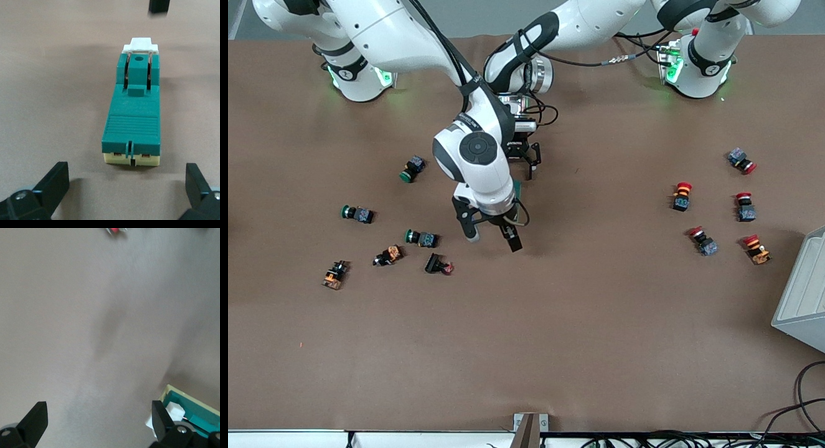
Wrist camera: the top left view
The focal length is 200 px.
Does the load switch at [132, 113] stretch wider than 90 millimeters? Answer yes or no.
No
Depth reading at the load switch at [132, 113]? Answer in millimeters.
It's about 165 millimeters away.
